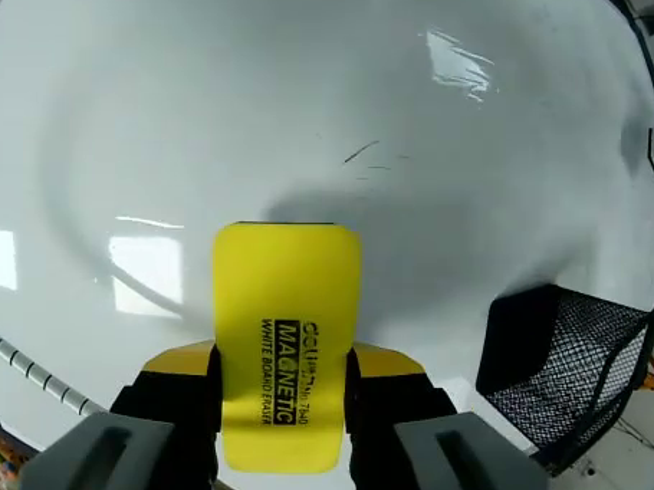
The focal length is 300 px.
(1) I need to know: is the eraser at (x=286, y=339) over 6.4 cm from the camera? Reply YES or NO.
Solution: YES
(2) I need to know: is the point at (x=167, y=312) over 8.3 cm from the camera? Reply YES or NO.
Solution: YES
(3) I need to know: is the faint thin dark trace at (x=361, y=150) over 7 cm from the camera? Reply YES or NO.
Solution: YES
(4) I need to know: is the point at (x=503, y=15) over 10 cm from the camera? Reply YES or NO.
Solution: YES
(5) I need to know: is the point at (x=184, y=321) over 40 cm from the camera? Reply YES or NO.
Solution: NO
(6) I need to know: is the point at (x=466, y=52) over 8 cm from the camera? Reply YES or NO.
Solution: YES
